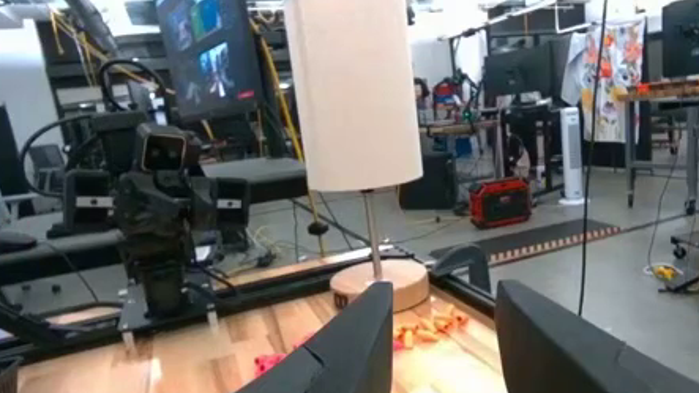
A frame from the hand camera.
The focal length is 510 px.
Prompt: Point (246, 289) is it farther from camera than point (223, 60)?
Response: No

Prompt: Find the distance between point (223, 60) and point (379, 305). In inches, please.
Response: 49.1

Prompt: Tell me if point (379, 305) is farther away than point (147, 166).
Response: No

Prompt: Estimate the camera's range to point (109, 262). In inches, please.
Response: 42.8

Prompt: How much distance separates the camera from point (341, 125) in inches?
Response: 24.3

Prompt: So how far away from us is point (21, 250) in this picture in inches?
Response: 43.2

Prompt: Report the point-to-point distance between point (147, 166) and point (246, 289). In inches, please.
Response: 11.0

